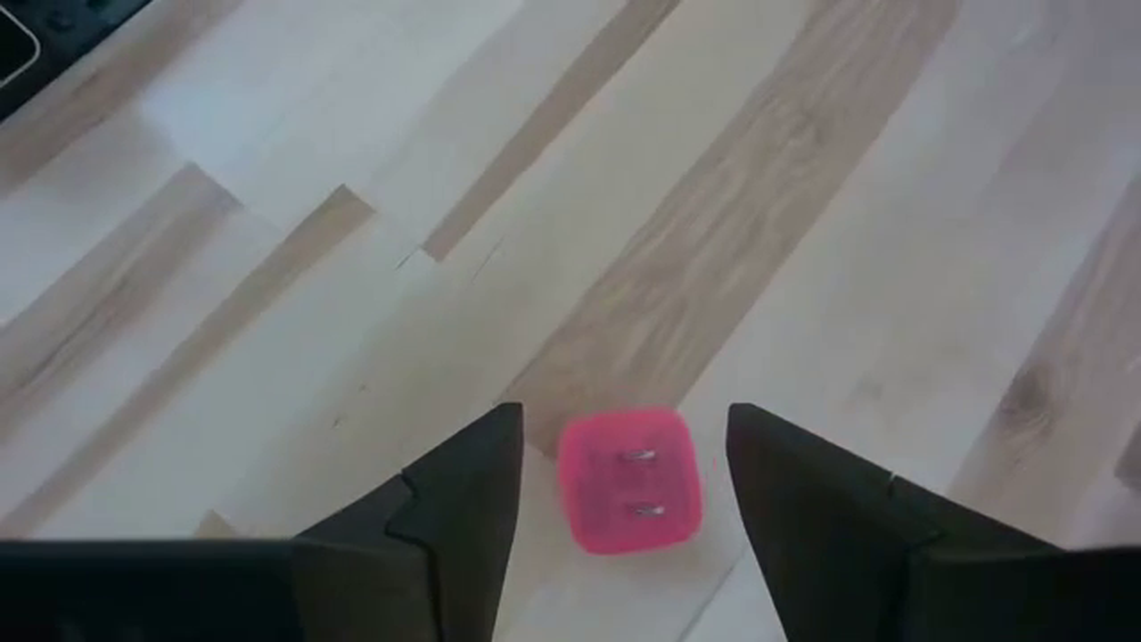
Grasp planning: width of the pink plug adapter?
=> 3.4 cm.
